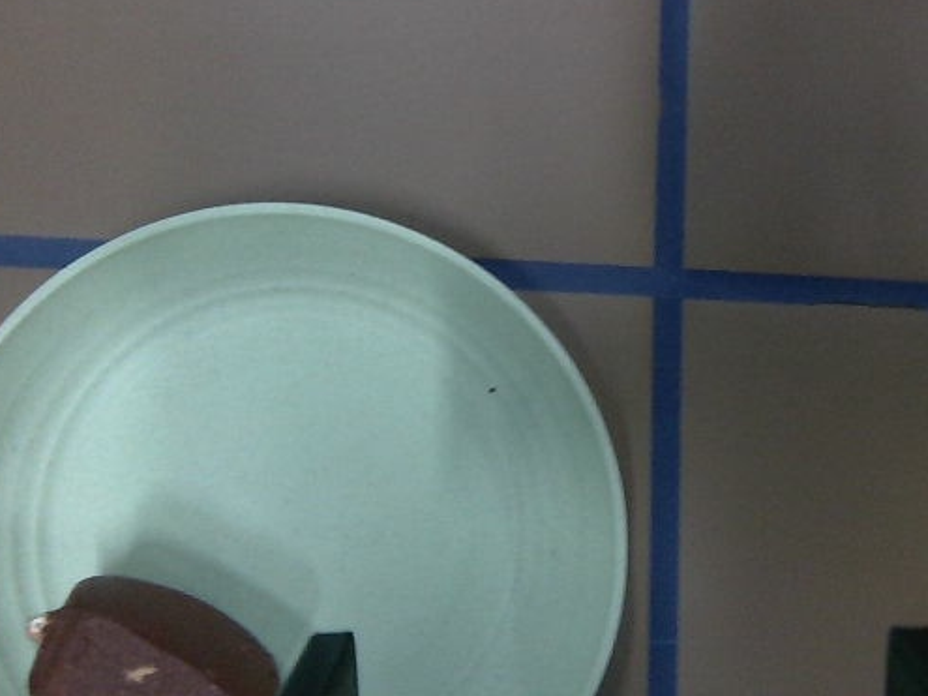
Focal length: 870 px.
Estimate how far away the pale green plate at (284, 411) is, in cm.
26.9
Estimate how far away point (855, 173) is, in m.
0.29
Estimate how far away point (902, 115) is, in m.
0.30
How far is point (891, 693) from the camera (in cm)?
14.5
